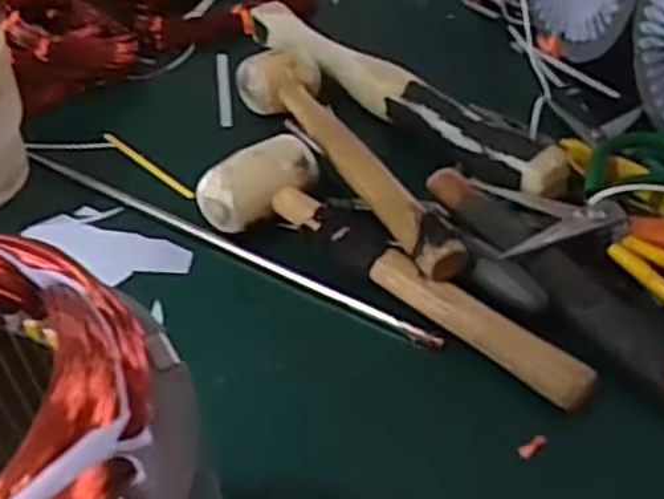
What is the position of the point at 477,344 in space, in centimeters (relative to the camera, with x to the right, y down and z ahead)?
(7.5, 4.9, 41.1)

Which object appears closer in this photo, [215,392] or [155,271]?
[215,392]

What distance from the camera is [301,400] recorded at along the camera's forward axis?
1.385 feet

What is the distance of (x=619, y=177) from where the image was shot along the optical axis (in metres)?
0.521

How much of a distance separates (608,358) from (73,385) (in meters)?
0.289

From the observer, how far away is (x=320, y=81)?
23.91 inches

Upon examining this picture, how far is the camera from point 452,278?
16.96 inches

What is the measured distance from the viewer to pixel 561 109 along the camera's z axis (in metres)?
0.598

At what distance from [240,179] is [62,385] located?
29.9 cm

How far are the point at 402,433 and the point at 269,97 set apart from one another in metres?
0.285

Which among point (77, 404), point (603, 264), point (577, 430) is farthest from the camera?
point (603, 264)

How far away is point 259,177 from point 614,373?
0.232m

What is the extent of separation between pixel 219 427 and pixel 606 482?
19.8cm

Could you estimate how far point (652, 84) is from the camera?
580mm

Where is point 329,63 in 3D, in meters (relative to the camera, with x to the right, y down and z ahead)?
(-0.002, -0.143, 0.611)

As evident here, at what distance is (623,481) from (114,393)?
28.3 centimetres

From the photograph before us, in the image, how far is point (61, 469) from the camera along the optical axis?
0.183m

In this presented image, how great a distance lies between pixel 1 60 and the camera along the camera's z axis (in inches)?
19.37

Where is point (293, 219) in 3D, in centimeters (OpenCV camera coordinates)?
(-2.3, -1.8, 48.2)

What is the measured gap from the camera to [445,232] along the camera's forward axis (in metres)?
0.429

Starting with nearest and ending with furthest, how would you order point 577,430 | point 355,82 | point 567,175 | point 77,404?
point 77,404, point 577,430, point 567,175, point 355,82

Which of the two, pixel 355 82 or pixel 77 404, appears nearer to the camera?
pixel 77 404

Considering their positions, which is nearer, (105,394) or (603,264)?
(105,394)
